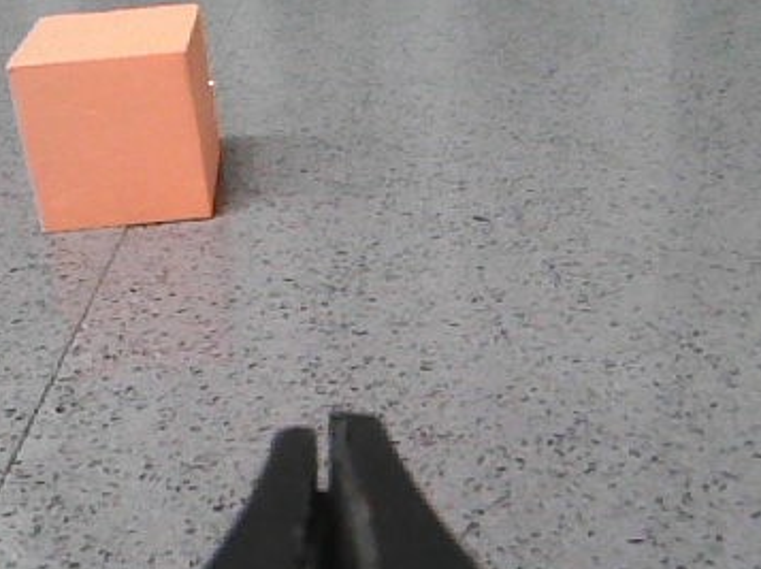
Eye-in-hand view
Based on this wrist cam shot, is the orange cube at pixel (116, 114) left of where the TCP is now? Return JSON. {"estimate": true}
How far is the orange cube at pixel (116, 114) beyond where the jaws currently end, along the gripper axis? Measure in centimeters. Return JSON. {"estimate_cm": 24.8}
